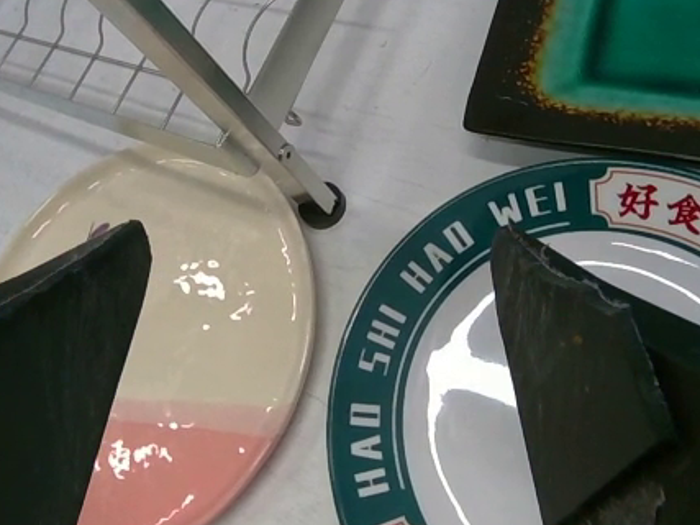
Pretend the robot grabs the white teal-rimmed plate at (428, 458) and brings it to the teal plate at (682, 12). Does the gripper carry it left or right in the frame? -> Right
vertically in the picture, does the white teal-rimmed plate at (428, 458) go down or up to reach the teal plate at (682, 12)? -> Up
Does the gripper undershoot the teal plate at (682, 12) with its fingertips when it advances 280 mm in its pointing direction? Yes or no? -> No
